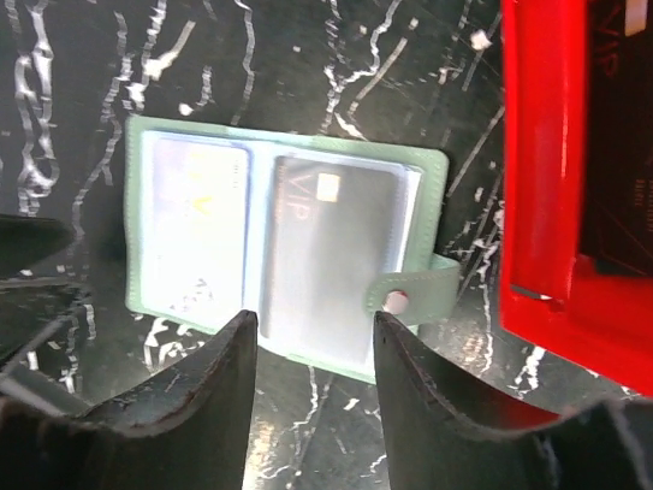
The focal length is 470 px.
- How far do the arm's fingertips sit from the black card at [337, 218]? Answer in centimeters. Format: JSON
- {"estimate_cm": 6.3}
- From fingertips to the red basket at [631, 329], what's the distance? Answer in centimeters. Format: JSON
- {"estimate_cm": 9.0}
